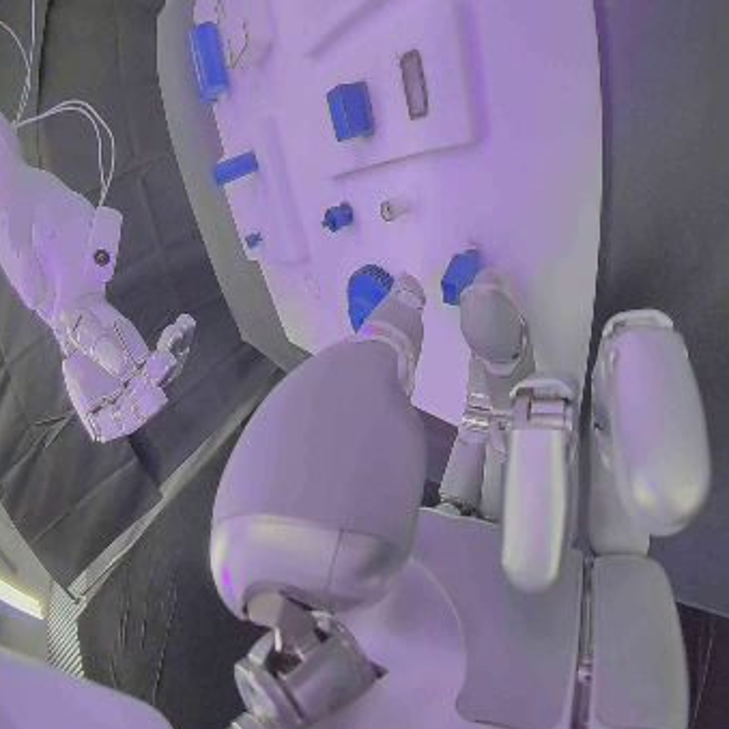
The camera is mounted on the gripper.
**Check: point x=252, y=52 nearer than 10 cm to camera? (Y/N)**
N.

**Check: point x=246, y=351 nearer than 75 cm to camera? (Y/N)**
N.

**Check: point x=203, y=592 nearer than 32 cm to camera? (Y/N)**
N.

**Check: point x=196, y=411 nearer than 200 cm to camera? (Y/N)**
Y.

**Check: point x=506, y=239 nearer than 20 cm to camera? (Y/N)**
Y.

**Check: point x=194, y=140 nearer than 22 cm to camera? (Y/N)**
N.

